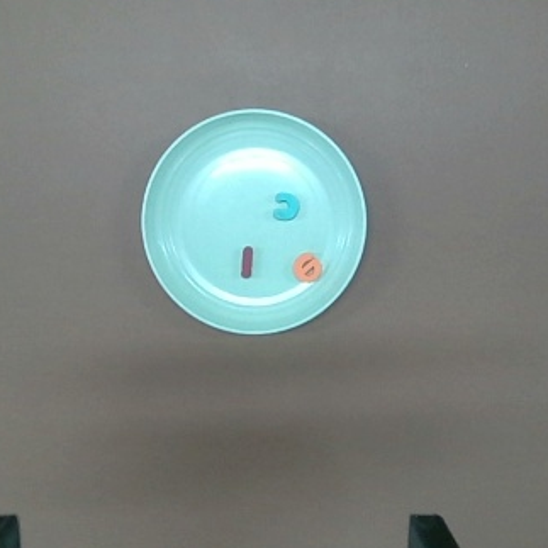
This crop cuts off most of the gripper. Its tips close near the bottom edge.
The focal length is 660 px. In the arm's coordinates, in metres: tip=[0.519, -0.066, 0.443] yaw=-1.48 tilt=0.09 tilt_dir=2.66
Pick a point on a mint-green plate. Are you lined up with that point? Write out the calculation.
Mint-green plate: pixel (202, 257)
Where the gripper would land: (269, 270)
Offset right in the image: about -0.061 m
Offset up in the image: about 0.014 m
Image right, in the arm's axes = (cos(yaw), sin(yaw)) = (cos(-1.48), sin(-1.48)) = (0.091, -0.996)
Image up, in the arm's axes = (-sin(yaw), cos(yaw)) = (0.996, 0.091)
Move = offset right * image right + offset up * image up = -0.061 * (0.091, -0.996) + 0.014 * (0.996, 0.091) = (0.008, 0.062) m
Target = tip + move = (0.519, -0.066) + (0.008, 0.062) = (0.527, -0.004) m
Distance to move = sqrt(0.008^2 + 0.062^2) = 0.063 m
Lined up (within 0.02 m)? 0.063 >= 0.02, so no
